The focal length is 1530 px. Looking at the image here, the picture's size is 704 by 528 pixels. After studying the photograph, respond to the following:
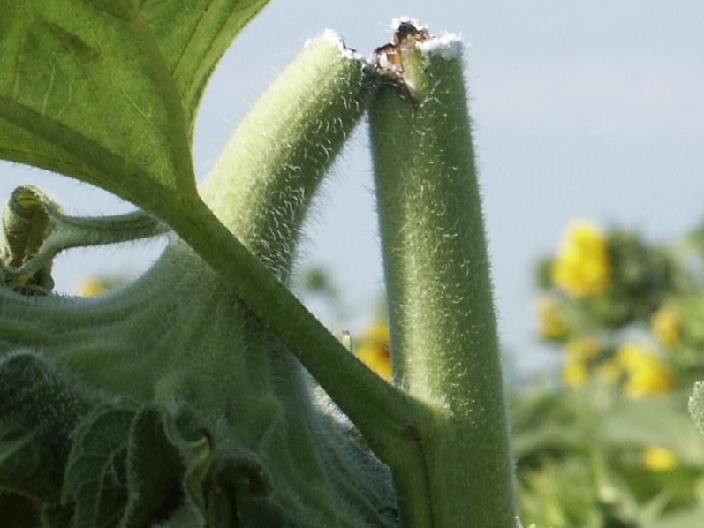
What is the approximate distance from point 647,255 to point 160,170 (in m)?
6.34

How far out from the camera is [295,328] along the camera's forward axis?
0.84 metres

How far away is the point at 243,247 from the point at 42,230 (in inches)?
7.5

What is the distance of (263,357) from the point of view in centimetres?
85

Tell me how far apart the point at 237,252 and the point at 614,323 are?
6.40 meters

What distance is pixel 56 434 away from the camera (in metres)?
0.76

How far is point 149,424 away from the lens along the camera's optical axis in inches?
29.8

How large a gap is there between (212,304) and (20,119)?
14 centimetres

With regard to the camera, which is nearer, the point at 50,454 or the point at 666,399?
the point at 50,454

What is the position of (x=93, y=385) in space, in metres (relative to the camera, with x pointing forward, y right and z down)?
(0.79, -0.13, 0.06)

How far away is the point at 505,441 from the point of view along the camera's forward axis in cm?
87

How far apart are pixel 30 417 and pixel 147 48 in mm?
208

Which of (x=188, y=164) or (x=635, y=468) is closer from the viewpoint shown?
(x=188, y=164)

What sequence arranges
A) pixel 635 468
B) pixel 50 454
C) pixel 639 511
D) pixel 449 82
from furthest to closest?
pixel 635 468, pixel 639 511, pixel 449 82, pixel 50 454

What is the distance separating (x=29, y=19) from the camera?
0.79 m

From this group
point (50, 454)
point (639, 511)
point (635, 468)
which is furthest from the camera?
point (635, 468)

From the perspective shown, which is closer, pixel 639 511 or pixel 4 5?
pixel 4 5

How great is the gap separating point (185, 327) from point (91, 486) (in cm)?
13

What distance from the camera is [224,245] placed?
2.75ft

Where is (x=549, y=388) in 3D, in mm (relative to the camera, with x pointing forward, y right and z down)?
(5467, 711, 449)

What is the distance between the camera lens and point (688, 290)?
5.87 m

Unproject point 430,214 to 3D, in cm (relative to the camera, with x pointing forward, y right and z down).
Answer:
(89, 5, -3)

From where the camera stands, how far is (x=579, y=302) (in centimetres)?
719
